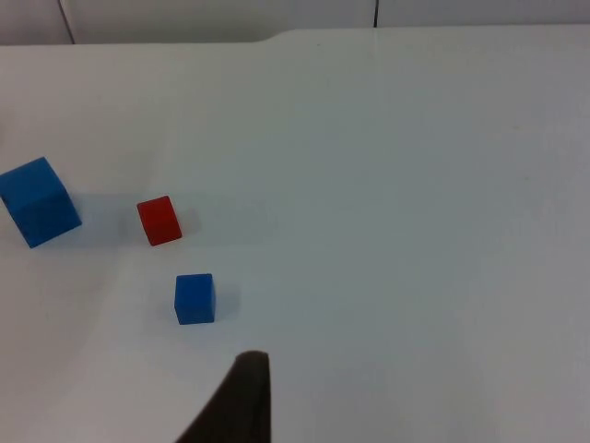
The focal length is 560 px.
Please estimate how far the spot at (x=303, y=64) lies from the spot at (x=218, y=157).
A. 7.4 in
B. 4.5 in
A

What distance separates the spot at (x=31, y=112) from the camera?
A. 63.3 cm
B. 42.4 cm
A

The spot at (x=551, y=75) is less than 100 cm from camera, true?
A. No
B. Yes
B

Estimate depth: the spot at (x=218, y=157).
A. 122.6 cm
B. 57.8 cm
B

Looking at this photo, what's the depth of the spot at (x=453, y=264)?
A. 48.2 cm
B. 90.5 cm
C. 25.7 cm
A

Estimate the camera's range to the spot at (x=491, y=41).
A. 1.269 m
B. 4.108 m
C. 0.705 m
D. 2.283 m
C

